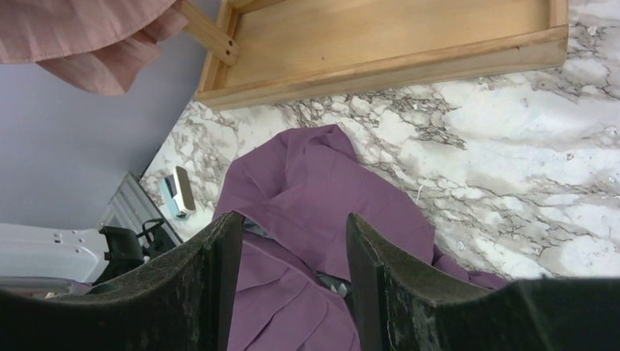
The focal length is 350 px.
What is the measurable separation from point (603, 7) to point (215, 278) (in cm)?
51.4

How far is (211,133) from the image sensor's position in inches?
27.09

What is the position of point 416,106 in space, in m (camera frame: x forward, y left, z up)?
(0.480, -0.145, 0.094)

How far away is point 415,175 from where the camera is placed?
45.3cm

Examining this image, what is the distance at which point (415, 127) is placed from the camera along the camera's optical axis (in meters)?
0.472

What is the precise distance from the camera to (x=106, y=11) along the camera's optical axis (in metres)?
0.407

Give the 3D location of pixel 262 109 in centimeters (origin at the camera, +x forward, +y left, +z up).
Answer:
(63.5, 8.7, 12.0)

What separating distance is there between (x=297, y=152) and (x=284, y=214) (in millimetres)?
116

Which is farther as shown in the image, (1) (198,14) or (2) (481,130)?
(1) (198,14)

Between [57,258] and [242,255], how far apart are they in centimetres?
24.2

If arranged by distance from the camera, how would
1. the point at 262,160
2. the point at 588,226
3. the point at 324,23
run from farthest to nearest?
the point at 324,23 → the point at 262,160 → the point at 588,226

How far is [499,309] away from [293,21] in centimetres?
68.5

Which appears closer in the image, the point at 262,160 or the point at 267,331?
the point at 267,331

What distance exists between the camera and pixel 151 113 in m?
0.768

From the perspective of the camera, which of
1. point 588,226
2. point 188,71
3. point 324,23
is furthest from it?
point 188,71

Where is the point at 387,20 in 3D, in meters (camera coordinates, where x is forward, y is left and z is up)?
(0.540, -0.120, 0.238)

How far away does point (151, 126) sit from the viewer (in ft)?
2.568

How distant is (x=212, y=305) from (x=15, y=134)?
728 millimetres

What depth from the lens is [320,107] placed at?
56.5 cm

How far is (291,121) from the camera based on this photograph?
1.929ft

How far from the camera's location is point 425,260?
1.144ft

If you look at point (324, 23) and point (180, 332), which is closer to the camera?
point (180, 332)

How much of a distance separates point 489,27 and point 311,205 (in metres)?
0.325
